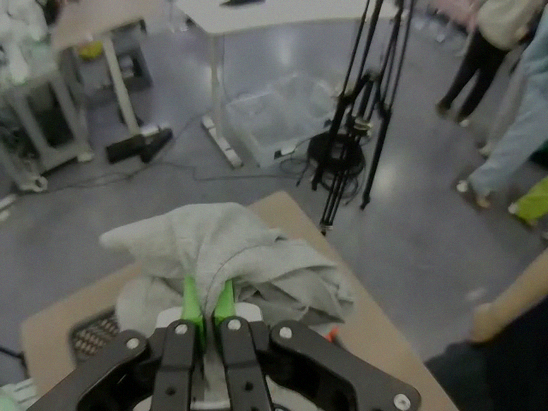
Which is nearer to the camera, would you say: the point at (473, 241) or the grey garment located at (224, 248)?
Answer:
The grey garment located at (224, 248).
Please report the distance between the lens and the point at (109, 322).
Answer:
0.36 m.
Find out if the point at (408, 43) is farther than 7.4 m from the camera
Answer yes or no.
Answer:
No.
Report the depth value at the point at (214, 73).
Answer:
1.58 m.
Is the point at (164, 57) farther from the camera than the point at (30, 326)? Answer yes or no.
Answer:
Yes.
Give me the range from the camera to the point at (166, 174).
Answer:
1.81 m.
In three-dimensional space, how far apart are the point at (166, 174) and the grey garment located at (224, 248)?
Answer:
1.80 m.
